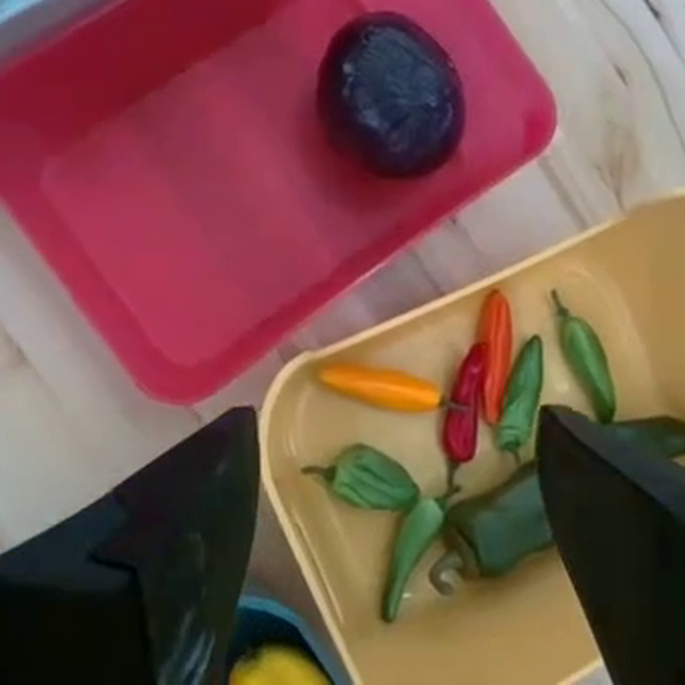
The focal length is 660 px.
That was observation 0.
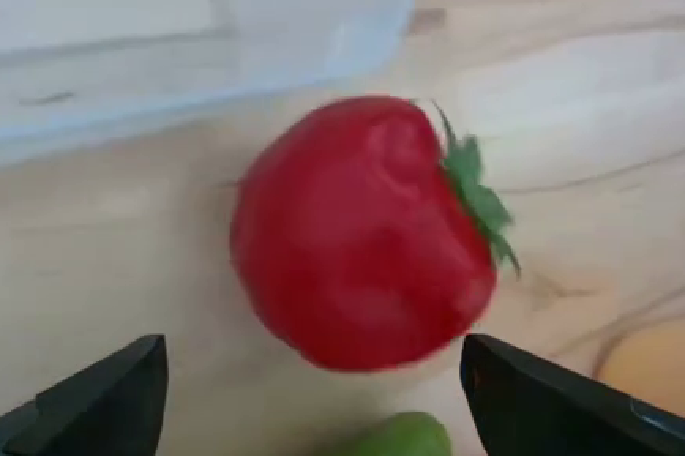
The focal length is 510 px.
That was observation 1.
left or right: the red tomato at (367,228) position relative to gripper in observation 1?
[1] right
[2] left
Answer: 1
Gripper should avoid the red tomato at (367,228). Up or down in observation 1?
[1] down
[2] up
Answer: 1
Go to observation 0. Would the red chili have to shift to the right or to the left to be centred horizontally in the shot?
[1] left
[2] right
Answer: 1
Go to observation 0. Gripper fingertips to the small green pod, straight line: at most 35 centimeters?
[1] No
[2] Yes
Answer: 2
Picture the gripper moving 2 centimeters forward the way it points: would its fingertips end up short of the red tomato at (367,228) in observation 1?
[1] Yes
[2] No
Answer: 2
